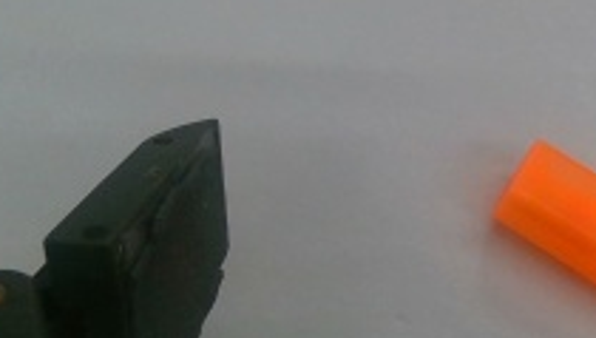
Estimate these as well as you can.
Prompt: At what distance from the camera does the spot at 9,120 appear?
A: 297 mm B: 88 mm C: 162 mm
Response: C: 162 mm

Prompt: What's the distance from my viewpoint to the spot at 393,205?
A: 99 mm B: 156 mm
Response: B: 156 mm

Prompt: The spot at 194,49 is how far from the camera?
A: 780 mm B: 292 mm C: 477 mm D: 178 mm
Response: D: 178 mm

